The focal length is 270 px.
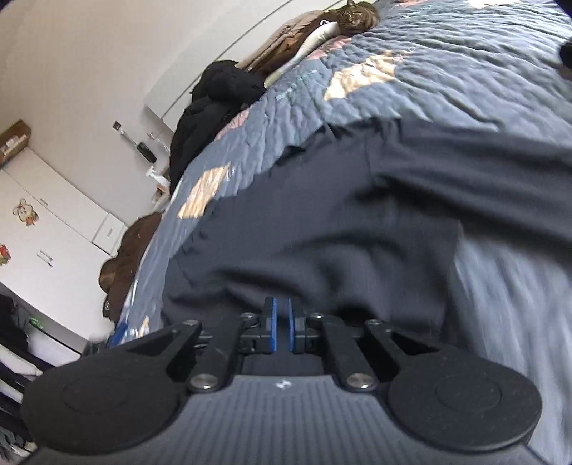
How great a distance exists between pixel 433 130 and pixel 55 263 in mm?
2237

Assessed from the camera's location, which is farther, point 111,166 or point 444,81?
point 111,166

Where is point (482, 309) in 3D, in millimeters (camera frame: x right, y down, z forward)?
(140, 48, 144)

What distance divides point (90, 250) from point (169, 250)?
1682 mm

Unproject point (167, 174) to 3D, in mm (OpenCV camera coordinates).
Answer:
(-792, -457, 1682)

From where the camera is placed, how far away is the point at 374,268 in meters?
0.224

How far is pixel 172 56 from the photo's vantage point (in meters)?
1.252

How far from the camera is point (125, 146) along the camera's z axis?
167.2 cm

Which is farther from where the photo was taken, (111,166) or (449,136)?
(111,166)

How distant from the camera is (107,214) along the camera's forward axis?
6.744ft

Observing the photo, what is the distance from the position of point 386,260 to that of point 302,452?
20.4cm

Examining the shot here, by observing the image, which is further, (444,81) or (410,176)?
(444,81)

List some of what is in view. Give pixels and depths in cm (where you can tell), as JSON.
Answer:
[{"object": "tabby cat", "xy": [357, 15]}, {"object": "dark navy garment", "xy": [357, 222], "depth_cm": 26.8}, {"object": "quilted blue-grey bedspread", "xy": [446, 72], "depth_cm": 30.6}]

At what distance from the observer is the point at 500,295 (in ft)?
0.451

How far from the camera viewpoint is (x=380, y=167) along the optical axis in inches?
10.93

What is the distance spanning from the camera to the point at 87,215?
1861mm

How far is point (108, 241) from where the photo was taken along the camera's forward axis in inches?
76.93

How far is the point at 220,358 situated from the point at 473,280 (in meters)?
0.184
